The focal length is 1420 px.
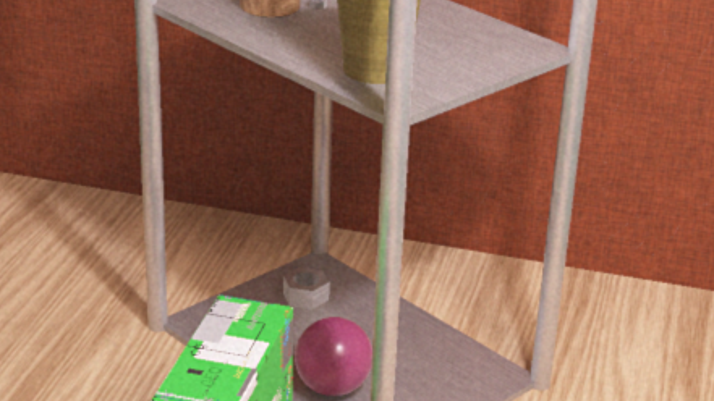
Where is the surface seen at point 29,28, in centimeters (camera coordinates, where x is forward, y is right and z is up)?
(147.0, -33.7, 17.7)

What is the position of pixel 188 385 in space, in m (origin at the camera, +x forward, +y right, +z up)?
(0.963, -0.114, -0.125)

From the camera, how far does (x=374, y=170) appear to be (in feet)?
4.722

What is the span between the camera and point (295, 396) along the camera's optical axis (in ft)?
3.984

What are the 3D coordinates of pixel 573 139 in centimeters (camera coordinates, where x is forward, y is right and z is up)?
(112.7, 17.2, 4.8)

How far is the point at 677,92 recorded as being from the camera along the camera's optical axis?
131.5 cm

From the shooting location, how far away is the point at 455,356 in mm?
1275

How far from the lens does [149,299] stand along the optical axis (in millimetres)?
1290

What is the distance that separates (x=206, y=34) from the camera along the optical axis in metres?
1.112

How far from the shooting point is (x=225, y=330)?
3.353ft

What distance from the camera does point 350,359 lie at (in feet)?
3.874

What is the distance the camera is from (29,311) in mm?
1328
